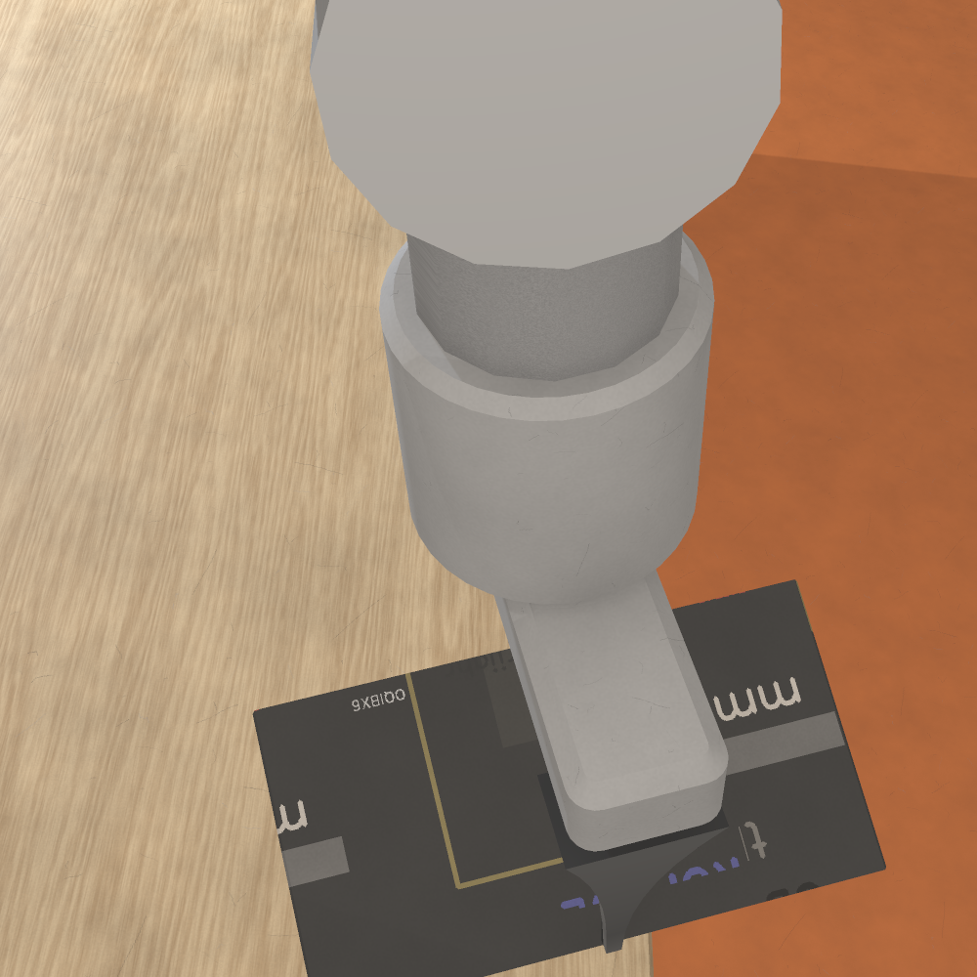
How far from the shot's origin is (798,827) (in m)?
0.44

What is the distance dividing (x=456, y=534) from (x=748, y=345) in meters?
1.55

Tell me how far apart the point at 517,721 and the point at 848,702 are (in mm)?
1100

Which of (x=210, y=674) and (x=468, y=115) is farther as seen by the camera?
(x=210, y=674)

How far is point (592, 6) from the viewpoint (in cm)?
20.1

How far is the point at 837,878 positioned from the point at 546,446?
0.22m

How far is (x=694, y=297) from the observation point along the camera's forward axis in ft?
0.93

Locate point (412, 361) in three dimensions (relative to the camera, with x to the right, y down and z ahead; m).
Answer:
(-0.014, -0.024, 0.280)

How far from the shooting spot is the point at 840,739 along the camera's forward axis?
445 millimetres

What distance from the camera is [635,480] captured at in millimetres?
292

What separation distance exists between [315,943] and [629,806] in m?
0.16

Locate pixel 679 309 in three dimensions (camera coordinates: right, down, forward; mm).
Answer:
(36, -34, 283)

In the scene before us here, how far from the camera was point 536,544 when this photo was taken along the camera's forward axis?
0.987 ft

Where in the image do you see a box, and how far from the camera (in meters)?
(468, 825), 0.433 meters

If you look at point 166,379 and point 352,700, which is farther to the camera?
point 166,379

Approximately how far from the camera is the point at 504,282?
25.6 centimetres

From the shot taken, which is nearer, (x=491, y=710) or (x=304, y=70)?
(x=491, y=710)

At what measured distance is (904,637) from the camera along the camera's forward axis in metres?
1.54
